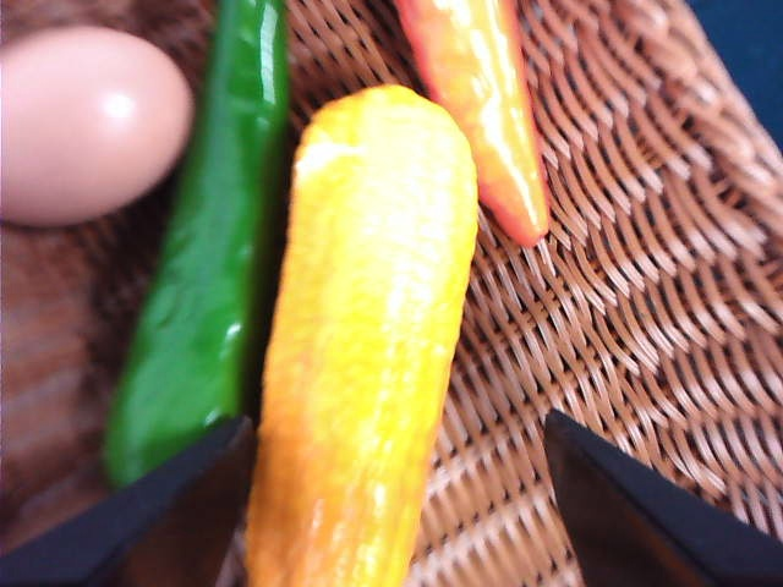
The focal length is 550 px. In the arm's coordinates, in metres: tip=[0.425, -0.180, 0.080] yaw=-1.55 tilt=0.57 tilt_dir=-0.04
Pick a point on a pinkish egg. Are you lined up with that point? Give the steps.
Pinkish egg: at (87, 122)
Where the gripper would land: (405, 427)
Error right in the picture ≈ -0.076 m
Error up in the picture ≈ 0.074 m
Picture right, in the arm's axes = (cos(yaw), sin(yaw)) = (cos(-1.55), sin(-1.55)) = (0.021, -1.000)
Picture up, in the arm's axes = (-sin(yaw), cos(yaw)) = (1.000, 0.021)
Move = error right × picture right + error up × picture up = -0.076 × (0.021, -1.000) + 0.074 × (1.000, 0.021) = (0.072, 0.078) m
New position = tip + move = (0.425, -0.180) + (0.072, 0.078) = (0.497, -0.102) m
Length of the move = √(0.072² + 0.078²) = 0.106 m
Lined up (within 0.02 m)? 0.106 ≥ 0.02, so no
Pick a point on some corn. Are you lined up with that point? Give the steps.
Corn: at (368, 330)
Where the gripper would land: (405, 427)
Error right in the picture ≈ -0.008 m
Error up in the picture ≈ 0.020 m
Picture right, in the arm's axes = (cos(yaw), sin(yaw)) = (cos(-1.55), sin(-1.55)) = (0.021, -1.000)
Picture up, in the arm's axes = (-sin(yaw), cos(yaw)) = (1.000, 0.021)
Move = error right × picture right + error up × picture up = -0.008 × (0.021, -1.000) + 0.020 × (1.000, 0.021) = (0.020, 0.008) m
New position = tip + move = (0.425, -0.180) + (0.020, 0.008) = (0.445, -0.172) m
Length of the move = √(0.020² + 0.008²) = 0.022 m
Lined up (within 0.02 m)? 0.022 ≥ 0.02, so no
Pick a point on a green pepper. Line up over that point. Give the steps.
Green pepper: at (208, 269)
Where the gripper would land: (405, 427)
Error right in the picture ≈ -0.046 m
Error up in the picture ≈ 0.037 m
Picture right, in the arm's axes = (cos(yaw), sin(yaw)) = (cos(-1.55), sin(-1.55)) = (0.021, -1.000)
Picture up, in the arm's axes = (-sin(yaw), cos(yaw)) = (1.000, 0.021)
Move = error right × picture right + error up × picture up = -0.046 × (0.021, -1.000) + 0.037 × (1.000, 0.021) = (0.036, 0.047) m
New position = tip + move = (0.425, -0.180) + (0.036, 0.047) = (0.461, -0.133) m
Length of the move = √(0.036² + 0.047²) = 0.059 m
Lined up to begin with (within 0.02 m)? 0.059 ≥ 0.02, so no
